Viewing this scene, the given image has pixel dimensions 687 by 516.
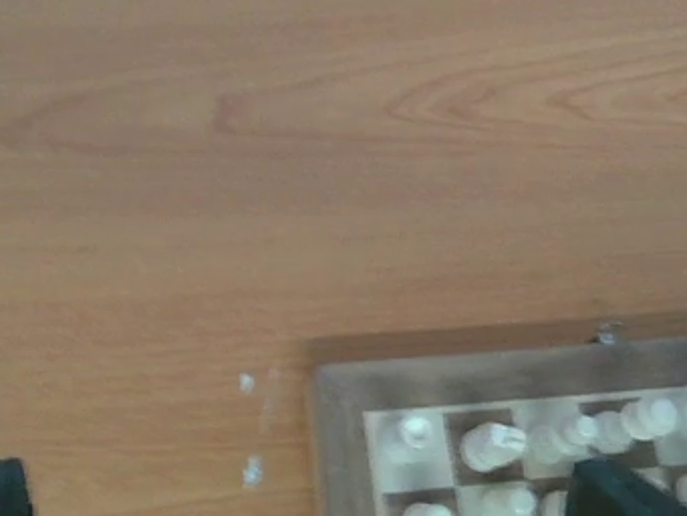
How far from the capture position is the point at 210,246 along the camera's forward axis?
1.239 feet

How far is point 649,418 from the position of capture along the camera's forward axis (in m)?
0.307

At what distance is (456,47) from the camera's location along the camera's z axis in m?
0.448

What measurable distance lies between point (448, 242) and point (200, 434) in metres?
0.153

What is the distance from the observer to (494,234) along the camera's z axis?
40.7cm

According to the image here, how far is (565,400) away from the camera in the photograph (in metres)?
0.353

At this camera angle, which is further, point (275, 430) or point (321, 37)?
point (321, 37)

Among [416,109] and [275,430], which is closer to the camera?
[275,430]

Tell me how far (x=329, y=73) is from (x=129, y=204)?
0.430ft

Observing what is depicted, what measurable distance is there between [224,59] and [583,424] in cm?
25.5

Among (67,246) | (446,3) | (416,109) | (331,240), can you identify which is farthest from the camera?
(446,3)

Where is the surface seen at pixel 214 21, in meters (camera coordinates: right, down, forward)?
(-0.071, -0.131, 0.427)

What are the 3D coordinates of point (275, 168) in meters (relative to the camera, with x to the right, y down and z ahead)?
(-0.035, -0.046, 0.399)

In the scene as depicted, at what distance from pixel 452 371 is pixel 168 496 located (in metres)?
0.132

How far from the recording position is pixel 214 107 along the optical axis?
0.407 meters

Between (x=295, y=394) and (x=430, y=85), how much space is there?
0.616 feet

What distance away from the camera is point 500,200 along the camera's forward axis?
1.360 feet

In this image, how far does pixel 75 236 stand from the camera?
1.205ft

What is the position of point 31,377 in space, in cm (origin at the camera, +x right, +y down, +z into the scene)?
(-13.7, 5.3, 34.0)

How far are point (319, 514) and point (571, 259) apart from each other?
0.599ft

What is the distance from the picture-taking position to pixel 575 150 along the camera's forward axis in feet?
1.428

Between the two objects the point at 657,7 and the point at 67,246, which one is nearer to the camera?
the point at 67,246

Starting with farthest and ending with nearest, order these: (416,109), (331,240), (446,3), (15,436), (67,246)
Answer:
(446,3) > (416,109) > (331,240) > (67,246) > (15,436)
